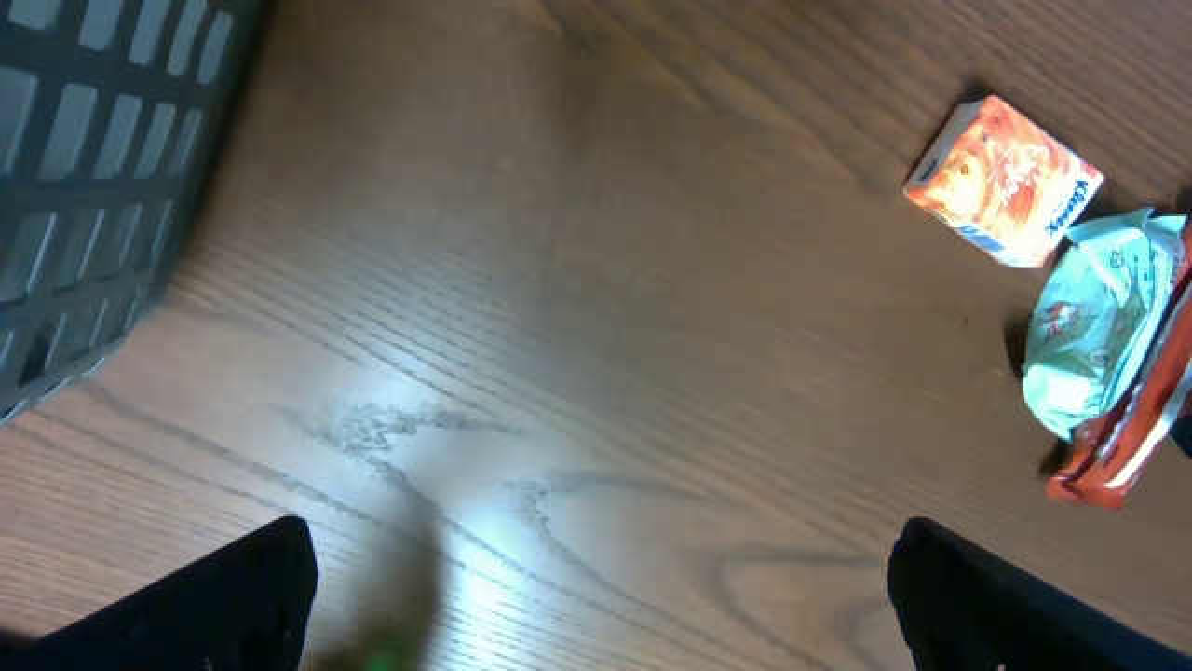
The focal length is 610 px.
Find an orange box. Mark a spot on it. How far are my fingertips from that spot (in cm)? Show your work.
Where the fingertips would meet: at (594, 551), depth ≈ 9.5 cm
Orange box: at (1002, 183), depth ≈ 27.9 cm
Forward = object depth − fingertip depth = 27.9 − 9.5 = 18.4 cm
Right of the fingertips ≈ 18.8 cm
Down from the fingertips ≈ -10.5 cm
Distance = √(forward² + right² + down²) = √(18.4² + 18.8² + (-10.5)²) = 28.3 cm
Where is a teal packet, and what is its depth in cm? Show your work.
Position in the image: (1107, 291)
Edges: (1049, 428), (1143, 209)
Span in pixels = √((1143 − 1049)² + (428 − 209)²) = 238 px
Real span ≈ 12.2 cm
Distance = focal length × real span / span in pixels = 610 × 12.2 / 238 = 31.3 cm
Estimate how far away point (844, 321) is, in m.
0.32
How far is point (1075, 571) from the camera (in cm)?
37.4
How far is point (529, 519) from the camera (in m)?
0.32
